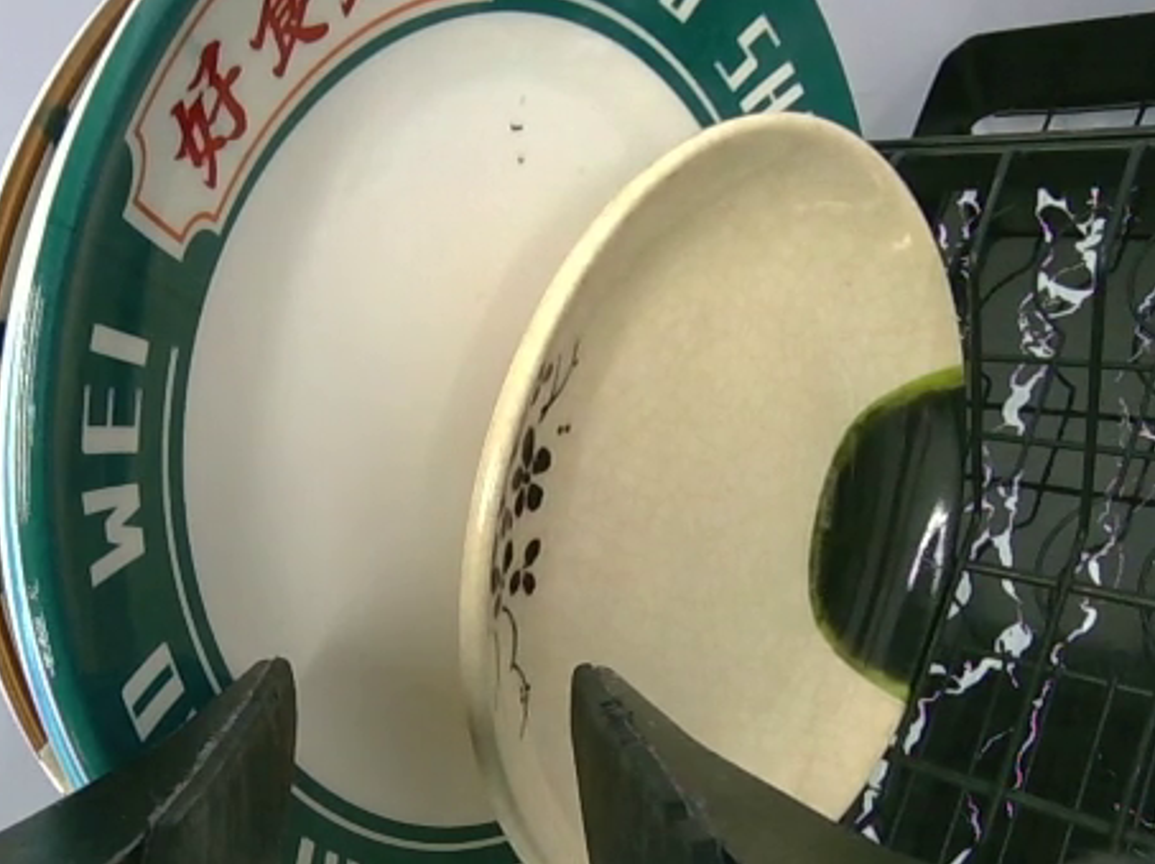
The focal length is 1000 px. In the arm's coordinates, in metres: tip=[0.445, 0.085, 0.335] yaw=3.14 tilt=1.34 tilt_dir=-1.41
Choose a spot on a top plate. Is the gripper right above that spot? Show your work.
Top plate: pixel (340, 151)
Where the gripper would land: (504, 713)
Offset right in the picture ≈ 0.011 m (measured in the arm's xy plane; from this camera angle, the point appears left of the landing spot)
Offset up in the picture ≈ 0.063 m
Picture right, in the arm's axes = (cos(yaw), sin(yaw)) = (cos(3.14), sin(3.14)) = (-1.000, 0.002)
Picture up, in the arm's axes = (-sin(yaw), cos(yaw)) = (-0.002, -1.000)
Move = offset right × picture right + offset up × picture up = 0.011 × (-1.000, 0.002) + 0.063 × (-0.002, -1.000) = (-0.011, -0.063) m
Goal = tip + move = (0.445, 0.085) + (-0.011, -0.063) = (0.434, 0.022) m
Distance to move = √((-0.011)² + (-0.063)²) = 0.064 m
Lined up (within 0.02 m)? 0.064 ≥ 0.02, so no
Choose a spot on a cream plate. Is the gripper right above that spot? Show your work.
Cream plate: pixel (753, 294)
Where the gripper would land: (504, 713)
Offset right in the picture ≈ 0.046 m
Offset up in the picture ≈ 0.076 m
Picture right, in the arm's axes = (cos(yaw), sin(yaw)) = (cos(3.14), sin(3.14)) = (-1.000, 0.002)
Picture up, in the arm's axes = (-sin(yaw), cos(yaw)) = (-0.002, -1.000)
Move = offset right × picture right + offset up × picture up = 0.046 × (-1.000, 0.002) + 0.076 × (-0.002, -1.000) = (-0.046, -0.076) m
Goal = tip + move = (0.445, 0.085) + (-0.046, -0.076) = (0.399, 0.009) m
Distance to move = √((-0.046)² + (-0.076)²) = 0.089 m
Lined up (within 0.02 m)? 0.089 ≥ 0.02, so no
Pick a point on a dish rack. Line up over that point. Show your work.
Dish rack: pixel (1133, 567)
Where the gripper would land: (504, 713)
Offset right in the picture ≈ 0.108 m
Offset up in the picture ≈ 0.115 m
Picture right, in the arm's axes = (cos(yaw), sin(yaw)) = (cos(3.14), sin(3.14)) = (-1.000, 0.002)
Picture up, in the arm's axes = (-sin(yaw), cos(yaw)) = (-0.002, -1.000)
Move = offset right × picture right + offset up × picture up = 0.108 × (-1.000, 0.002) + 0.115 × (-0.002, -1.000) = (-0.108, -0.115) m
Goal = tip + move = (0.445, 0.085) + (-0.108, -0.115) = (0.337, -0.030) m
Distance to move = √((-0.108)² + (-0.115)²) = 0.158 m
Lined up already (within 0.02 m)? 0.158 ≥ 0.02, so no
